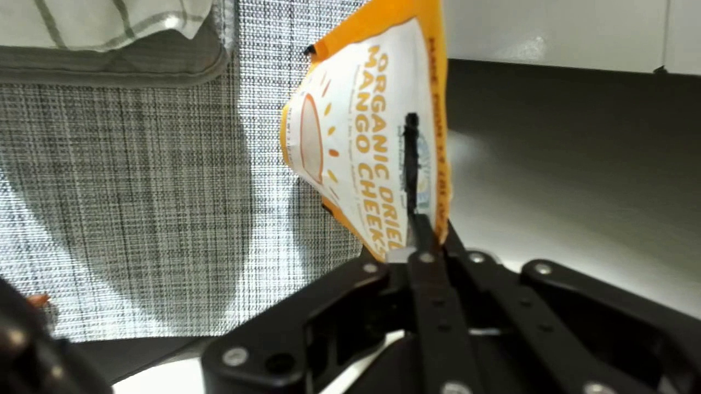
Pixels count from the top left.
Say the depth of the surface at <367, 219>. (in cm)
The camera is 18.3 centimeters from the surface at <367, 219>.
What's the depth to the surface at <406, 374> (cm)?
Roughly 8.2 centimeters.
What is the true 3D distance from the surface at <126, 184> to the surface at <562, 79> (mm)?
Looks like 367 millimeters.
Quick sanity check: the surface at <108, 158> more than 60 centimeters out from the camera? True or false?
False.
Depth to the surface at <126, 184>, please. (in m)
About 0.295 meters from the camera.
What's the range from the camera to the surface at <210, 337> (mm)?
Estimated at 359 millimeters.
